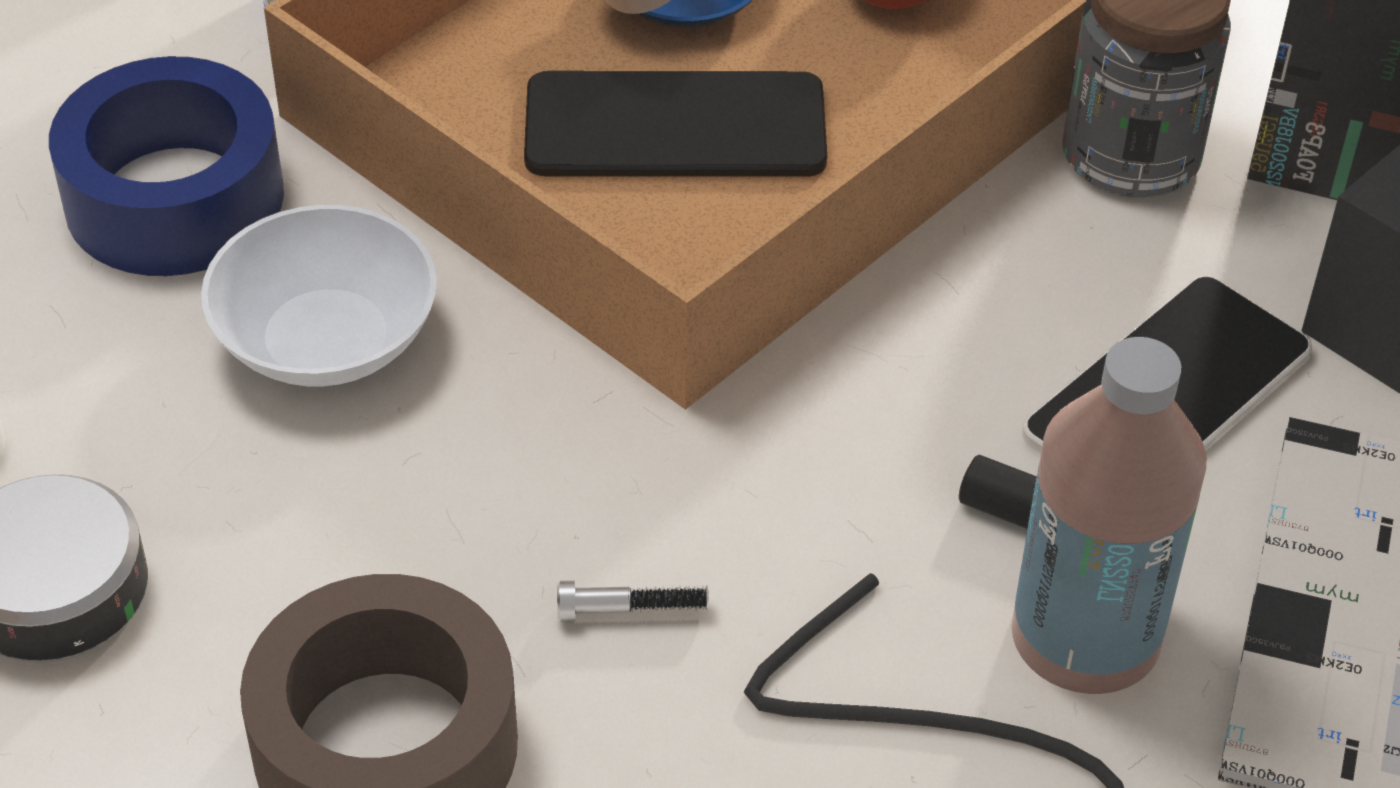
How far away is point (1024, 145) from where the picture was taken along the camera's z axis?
137.6 centimetres

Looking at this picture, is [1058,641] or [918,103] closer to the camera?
[1058,641]

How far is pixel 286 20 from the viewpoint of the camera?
1.321 meters

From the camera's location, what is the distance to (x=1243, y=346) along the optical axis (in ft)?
4.168

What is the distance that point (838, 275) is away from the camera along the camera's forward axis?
1.295 meters

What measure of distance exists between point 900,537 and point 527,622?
0.178 metres

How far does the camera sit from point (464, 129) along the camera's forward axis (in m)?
1.374

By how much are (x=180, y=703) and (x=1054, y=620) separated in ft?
1.255

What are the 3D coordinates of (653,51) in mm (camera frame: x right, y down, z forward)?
(-26, -188, 1418)

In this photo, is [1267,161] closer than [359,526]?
No

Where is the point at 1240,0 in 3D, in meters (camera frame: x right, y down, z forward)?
(0.305, -0.222, 1.458)

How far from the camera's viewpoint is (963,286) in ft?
4.286

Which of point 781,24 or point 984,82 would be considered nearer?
point 984,82

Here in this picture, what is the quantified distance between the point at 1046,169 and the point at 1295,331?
16.6cm

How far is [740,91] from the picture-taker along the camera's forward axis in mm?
1385

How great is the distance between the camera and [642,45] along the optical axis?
1421 mm

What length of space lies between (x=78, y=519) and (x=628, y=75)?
40.7cm
